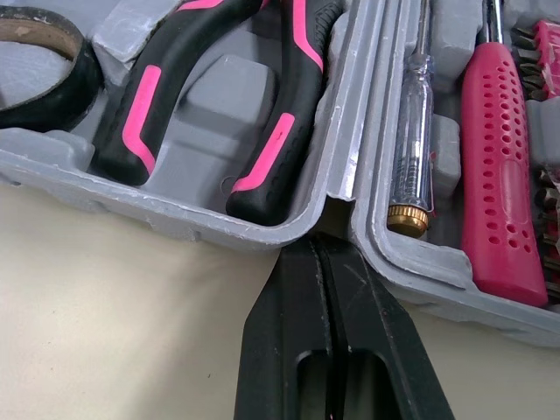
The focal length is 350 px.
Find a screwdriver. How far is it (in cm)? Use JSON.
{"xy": [499, 235], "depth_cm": 9.0}
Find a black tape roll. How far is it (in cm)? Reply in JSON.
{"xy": [57, 108], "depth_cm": 8.7}
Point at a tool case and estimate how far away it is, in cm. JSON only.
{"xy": [224, 105], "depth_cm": 9.6}
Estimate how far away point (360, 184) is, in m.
0.081
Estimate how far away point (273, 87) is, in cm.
10.2
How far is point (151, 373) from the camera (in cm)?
8.3
